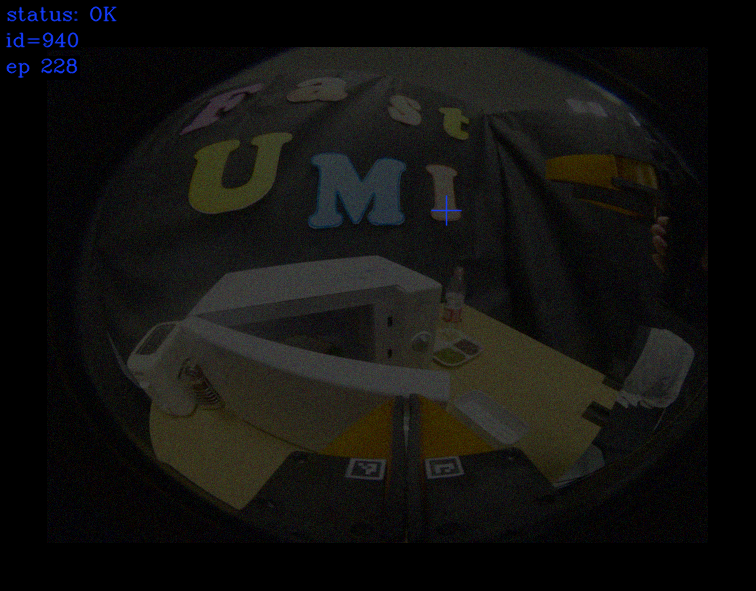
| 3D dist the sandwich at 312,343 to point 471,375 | 403 millimetres. |
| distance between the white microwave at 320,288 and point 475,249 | 847 millimetres. |
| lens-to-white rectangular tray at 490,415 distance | 340 millimetres. |
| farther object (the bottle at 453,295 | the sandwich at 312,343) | The bottle. |
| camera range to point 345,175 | 647 millimetres. |
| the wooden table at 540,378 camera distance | 441 millimetres. |
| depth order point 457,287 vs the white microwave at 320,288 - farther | Point 457,287. |
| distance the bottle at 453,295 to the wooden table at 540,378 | 396 millimetres. |
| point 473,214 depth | 917 millimetres. |
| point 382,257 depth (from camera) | 806 millimetres. |
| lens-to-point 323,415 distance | 174 millimetres. |
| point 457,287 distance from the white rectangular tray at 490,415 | 443 millimetres. |
